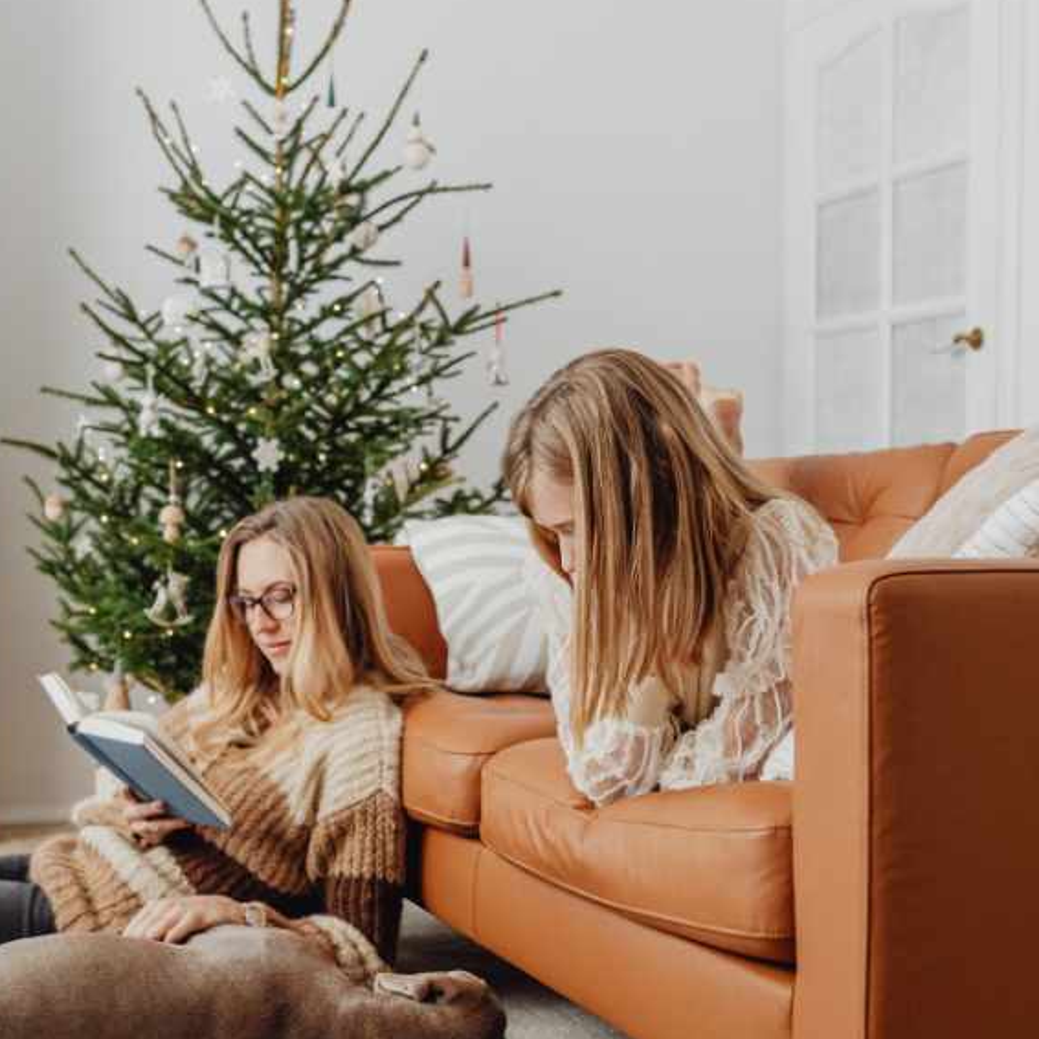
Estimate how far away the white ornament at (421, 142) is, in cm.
376.6
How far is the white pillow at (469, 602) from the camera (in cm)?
283.4
